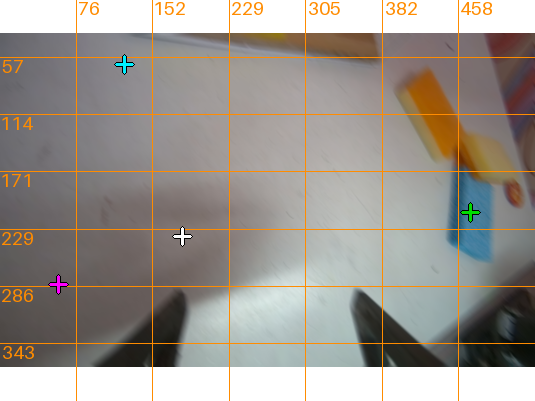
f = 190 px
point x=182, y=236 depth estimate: 151 millimetres
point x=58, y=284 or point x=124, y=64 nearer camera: point x=58, y=284
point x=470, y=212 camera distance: 279 millimetres
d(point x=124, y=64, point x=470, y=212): 453 millimetres
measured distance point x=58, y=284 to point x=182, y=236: 77 millimetres
